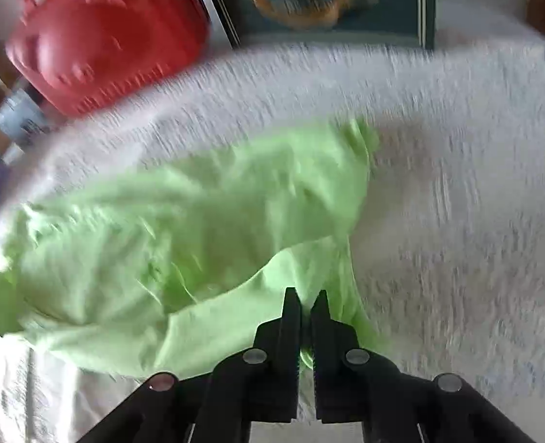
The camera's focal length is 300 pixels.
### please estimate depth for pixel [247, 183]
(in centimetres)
24.2

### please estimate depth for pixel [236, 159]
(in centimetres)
25.5

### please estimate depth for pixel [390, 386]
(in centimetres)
6.3

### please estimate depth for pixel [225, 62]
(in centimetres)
36.8

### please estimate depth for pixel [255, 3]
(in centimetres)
27.5

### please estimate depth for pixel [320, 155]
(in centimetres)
22.2

